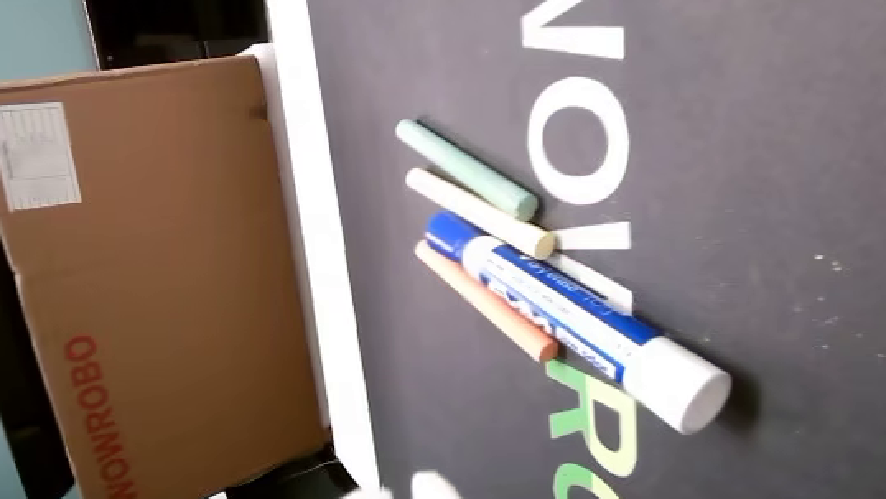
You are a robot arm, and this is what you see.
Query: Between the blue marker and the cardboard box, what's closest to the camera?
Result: the blue marker
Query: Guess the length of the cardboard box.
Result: about 0.390 m
